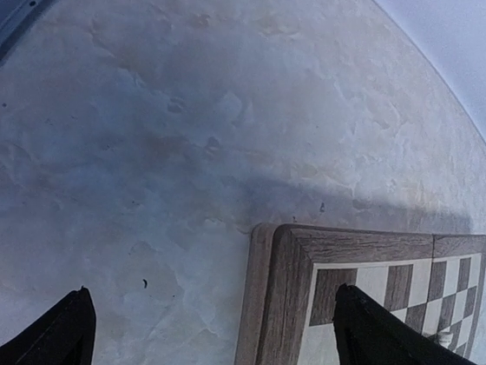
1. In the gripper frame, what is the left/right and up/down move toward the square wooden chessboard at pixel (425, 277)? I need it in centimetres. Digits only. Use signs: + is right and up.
[15.6, -6.7]
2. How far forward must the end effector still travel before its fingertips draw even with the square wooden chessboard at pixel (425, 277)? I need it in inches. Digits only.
2.1
